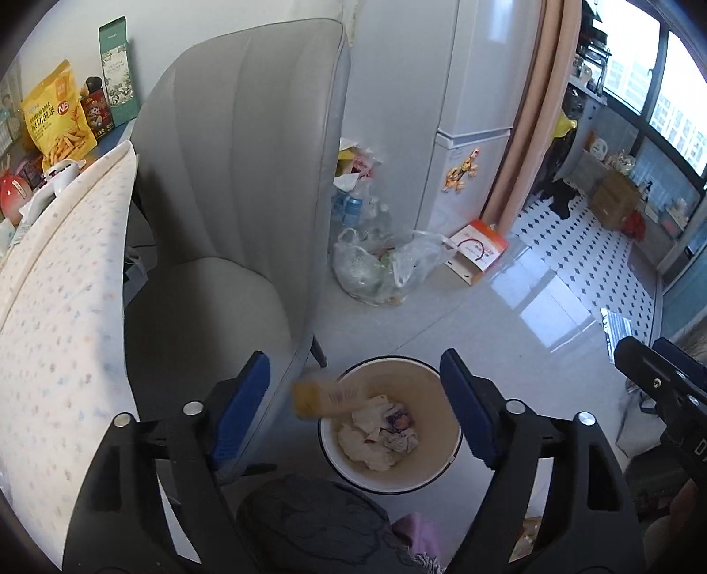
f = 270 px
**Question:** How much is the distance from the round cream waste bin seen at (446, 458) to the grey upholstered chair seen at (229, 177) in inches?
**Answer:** Somewhere around 23.3 inches.

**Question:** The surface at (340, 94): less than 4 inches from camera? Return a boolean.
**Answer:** False

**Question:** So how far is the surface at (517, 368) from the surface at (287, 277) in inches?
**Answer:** They're about 35.8 inches apart.

